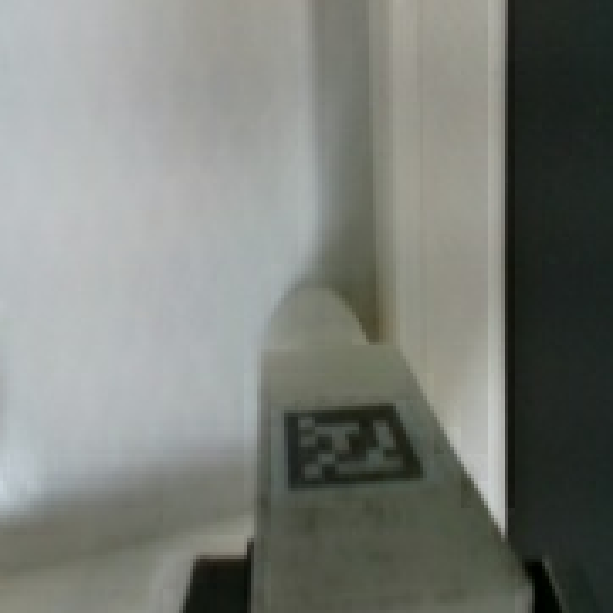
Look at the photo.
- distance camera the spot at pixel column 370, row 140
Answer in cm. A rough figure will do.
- 15 centimetres or so.
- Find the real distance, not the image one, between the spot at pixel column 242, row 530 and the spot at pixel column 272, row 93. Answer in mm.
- approx 70 millimetres
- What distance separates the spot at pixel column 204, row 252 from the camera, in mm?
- It's roughly 147 millimetres from the lens.
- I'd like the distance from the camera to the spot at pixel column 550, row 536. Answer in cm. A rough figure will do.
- It's 17 centimetres away.
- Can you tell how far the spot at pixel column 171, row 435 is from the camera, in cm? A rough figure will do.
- That's 15 centimetres.
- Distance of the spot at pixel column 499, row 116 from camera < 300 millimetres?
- Yes.
